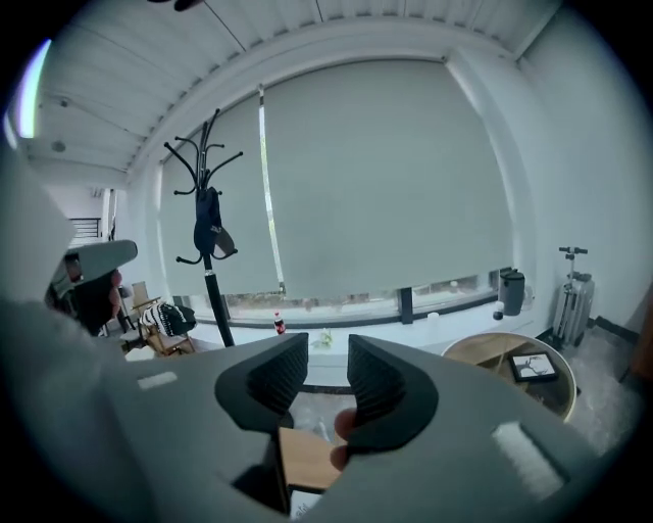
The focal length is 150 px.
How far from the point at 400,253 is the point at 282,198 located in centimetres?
86.9

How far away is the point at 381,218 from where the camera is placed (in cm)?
89.6

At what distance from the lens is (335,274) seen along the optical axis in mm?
999

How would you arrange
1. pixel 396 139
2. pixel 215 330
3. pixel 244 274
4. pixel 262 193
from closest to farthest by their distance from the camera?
pixel 396 139 → pixel 262 193 → pixel 244 274 → pixel 215 330

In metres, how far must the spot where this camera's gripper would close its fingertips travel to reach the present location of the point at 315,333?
1.140

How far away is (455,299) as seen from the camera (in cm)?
103.8

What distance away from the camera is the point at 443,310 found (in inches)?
38.67

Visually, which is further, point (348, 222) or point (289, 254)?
point (289, 254)

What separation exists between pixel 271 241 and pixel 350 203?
602mm

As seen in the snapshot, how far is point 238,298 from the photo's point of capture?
1384mm

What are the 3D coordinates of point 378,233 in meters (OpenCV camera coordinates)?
(0.303, -0.160, 0.912)

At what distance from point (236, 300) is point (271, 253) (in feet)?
2.528

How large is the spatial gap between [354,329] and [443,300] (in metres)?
0.772

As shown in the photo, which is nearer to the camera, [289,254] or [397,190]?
[397,190]

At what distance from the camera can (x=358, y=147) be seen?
0.859m

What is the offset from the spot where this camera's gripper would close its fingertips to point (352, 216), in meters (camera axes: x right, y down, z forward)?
(0.155, -0.323, 0.822)

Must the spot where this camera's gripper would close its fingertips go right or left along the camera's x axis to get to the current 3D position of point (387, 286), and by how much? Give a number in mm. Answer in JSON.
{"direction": "right", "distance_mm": 383}

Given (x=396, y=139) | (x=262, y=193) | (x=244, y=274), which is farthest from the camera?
(x=244, y=274)

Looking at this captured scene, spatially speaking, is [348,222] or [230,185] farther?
[230,185]

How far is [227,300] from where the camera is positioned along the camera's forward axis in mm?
1414

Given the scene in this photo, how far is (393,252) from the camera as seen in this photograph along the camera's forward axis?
910 mm

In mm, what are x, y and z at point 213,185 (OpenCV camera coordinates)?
(-1033, -664, 1110)

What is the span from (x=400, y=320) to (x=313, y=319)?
2.269 ft

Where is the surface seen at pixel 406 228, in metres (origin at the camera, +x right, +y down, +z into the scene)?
(0.478, -0.191, 0.874)

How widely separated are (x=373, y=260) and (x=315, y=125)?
1.037 metres

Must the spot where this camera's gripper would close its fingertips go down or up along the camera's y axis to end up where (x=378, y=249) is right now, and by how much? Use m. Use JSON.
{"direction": "up", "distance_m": 0.113}

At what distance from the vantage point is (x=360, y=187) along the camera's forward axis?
0.895 m
